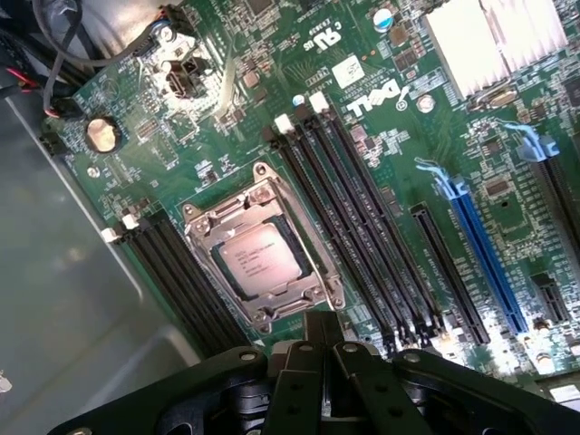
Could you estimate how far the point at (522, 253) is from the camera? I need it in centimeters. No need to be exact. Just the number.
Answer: 19
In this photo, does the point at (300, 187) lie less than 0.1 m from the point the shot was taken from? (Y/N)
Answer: N
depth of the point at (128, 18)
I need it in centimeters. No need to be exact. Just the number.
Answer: 21
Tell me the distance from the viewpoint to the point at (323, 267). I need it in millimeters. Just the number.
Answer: 214
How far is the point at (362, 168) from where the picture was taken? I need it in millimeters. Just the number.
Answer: 189
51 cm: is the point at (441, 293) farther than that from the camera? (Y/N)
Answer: N
